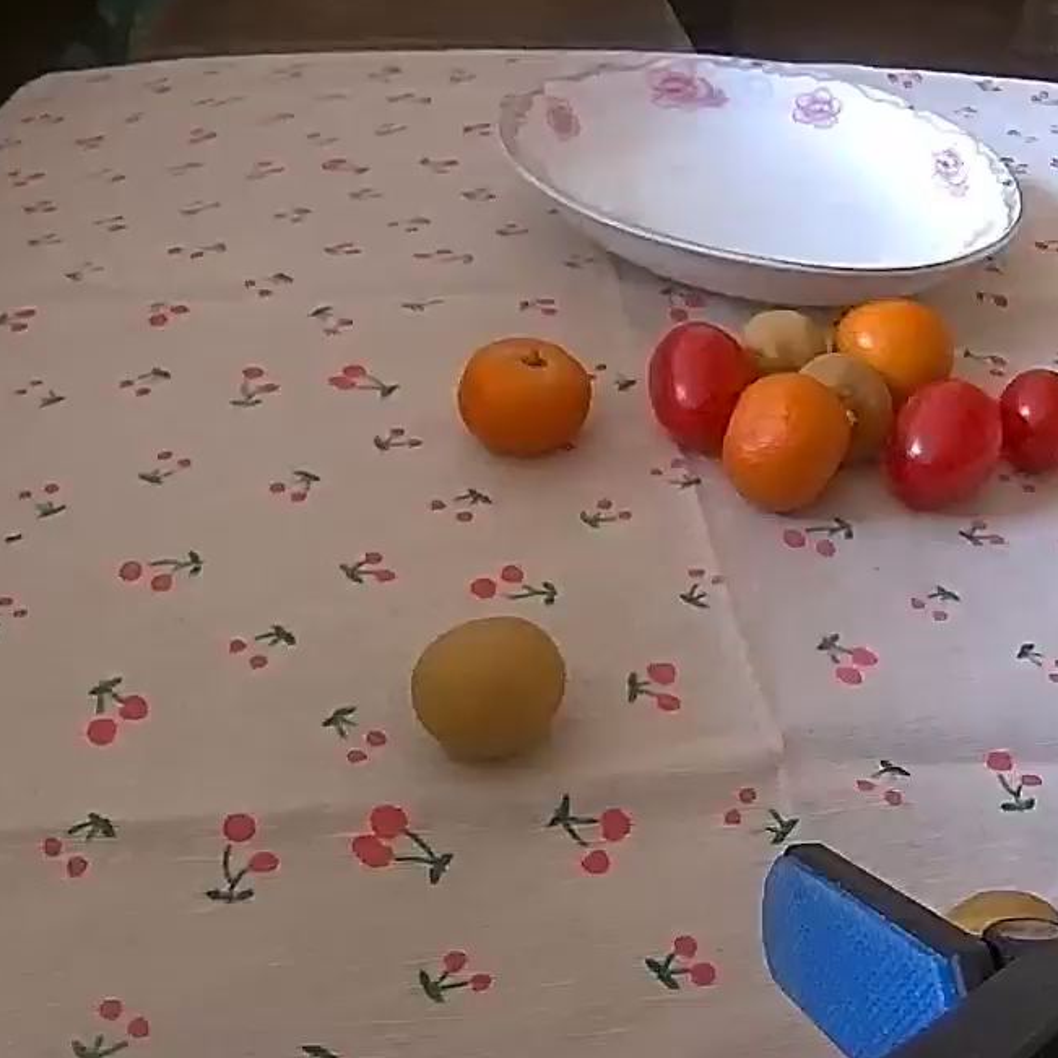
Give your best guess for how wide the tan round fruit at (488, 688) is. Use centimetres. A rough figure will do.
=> Looks like 3 centimetres.
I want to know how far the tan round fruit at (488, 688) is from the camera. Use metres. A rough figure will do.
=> Close to 0.23 metres.
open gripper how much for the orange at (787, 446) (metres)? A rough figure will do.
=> About 0.03 metres.
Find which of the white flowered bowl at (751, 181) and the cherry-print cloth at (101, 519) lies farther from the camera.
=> That would be the white flowered bowl.
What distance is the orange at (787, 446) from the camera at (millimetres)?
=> It's roughly 282 millimetres from the lens.
